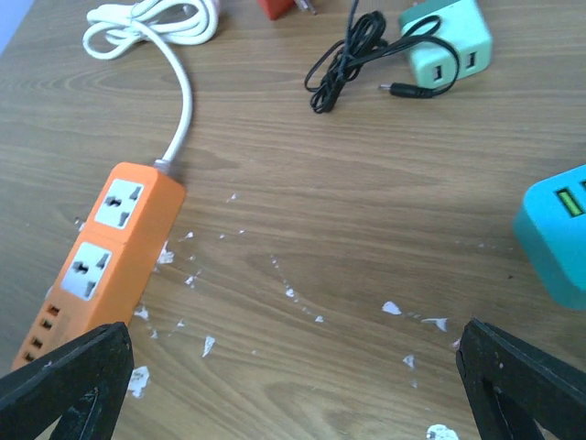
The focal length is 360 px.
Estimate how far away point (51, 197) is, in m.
0.341
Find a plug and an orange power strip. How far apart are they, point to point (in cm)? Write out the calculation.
Plug: at (550, 220), depth: about 13.9 cm
Orange power strip: at (96, 291), depth: about 22.6 cm
Gap in the image plane: about 23.1 cm
Depth gap = 22.6 - 13.9 = 8.7 cm
Straight-line distance = sqrt(gap in the image plane^2 + depth gap^2) = sqrt(23.1^2 + 8.7^2) = 24.7 cm
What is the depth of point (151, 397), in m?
0.218
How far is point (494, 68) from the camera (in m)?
0.205
